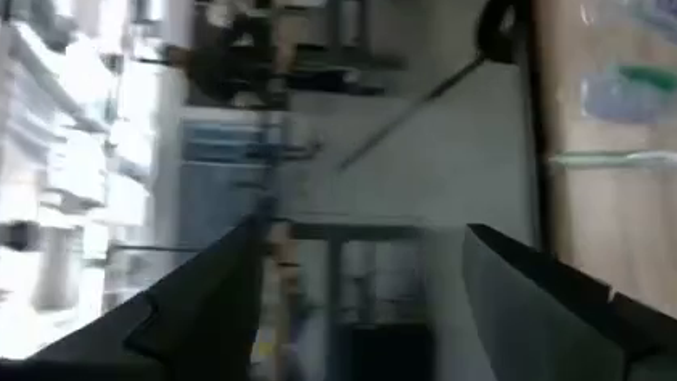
What's the range from the camera to pixel (x=116, y=105), in meters?
3.72
the depth at pixel (x=357, y=131), in meters?
3.61
Compute the depth of pixel (x=57, y=126) in camera coordinates. [meters]
3.54
Tell me the distance from the camera to pixel (x=317, y=346). [meters]
3.16
How far off is pixel (x=110, y=106) from whoever took this picture, in meters?
3.73
nearer the camera? pixel (x=595, y=23) or pixel (x=58, y=20)
pixel (x=595, y=23)
